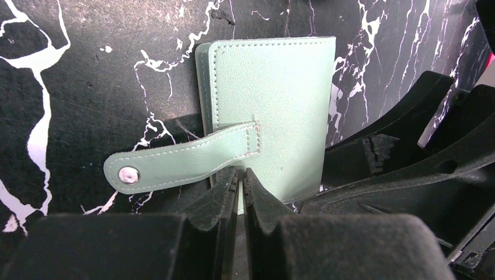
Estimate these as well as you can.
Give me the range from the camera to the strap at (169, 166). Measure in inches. 4.9 inches
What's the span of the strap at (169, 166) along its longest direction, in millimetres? 80 millimetres
